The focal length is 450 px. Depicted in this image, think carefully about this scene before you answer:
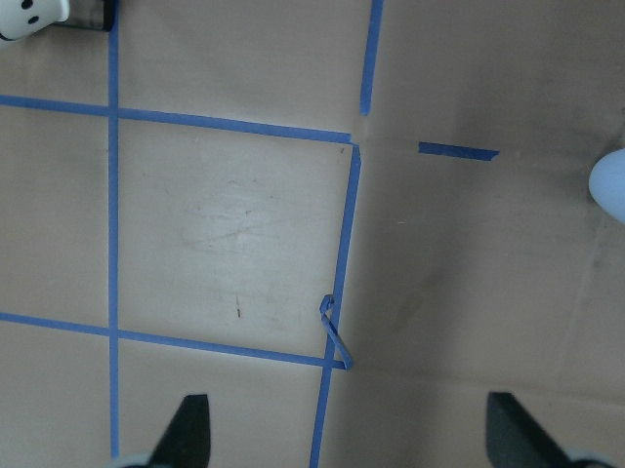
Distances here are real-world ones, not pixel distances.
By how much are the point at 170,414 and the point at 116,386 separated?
0.070 meters

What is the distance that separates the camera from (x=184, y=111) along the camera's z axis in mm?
433

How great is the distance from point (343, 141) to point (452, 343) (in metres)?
0.238

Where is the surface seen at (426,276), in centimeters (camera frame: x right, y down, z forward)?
(11.0, 4.4, 45.6)

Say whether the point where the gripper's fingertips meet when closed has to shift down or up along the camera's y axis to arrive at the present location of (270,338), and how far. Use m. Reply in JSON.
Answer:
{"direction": "down", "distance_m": 0.056}

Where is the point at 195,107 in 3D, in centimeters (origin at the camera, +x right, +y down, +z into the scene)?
(-11.6, -12.0, 43.2)

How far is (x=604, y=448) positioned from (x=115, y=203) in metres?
0.583

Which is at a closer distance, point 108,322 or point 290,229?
point 290,229

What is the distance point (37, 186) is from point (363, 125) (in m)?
0.339

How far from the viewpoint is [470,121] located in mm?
415

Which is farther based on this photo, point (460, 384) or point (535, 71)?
point (460, 384)

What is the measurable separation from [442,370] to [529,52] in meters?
0.321

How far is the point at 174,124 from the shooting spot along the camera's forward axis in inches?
17.21

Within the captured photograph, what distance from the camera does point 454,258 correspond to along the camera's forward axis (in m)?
0.448

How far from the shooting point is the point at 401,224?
1.458 ft

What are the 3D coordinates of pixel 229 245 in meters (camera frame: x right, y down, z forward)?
(-0.089, 0.012, 0.464)

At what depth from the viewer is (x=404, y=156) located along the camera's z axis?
42.7 cm

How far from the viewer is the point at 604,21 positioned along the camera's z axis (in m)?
0.384

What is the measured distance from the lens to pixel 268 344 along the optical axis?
49.0cm

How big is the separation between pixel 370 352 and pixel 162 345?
22.9cm

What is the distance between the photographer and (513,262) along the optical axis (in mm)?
444

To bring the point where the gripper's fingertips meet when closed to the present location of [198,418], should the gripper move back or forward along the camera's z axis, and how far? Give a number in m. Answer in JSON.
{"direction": "back", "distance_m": 0.029}

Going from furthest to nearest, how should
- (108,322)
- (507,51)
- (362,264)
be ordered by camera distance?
(108,322) → (362,264) → (507,51)

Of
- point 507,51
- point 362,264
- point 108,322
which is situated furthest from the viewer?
point 108,322

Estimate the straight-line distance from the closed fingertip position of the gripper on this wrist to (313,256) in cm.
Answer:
30.2

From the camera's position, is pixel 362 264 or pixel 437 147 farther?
pixel 362 264

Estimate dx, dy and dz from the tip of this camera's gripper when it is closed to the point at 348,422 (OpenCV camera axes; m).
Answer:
(0.023, 0.154, 0.346)
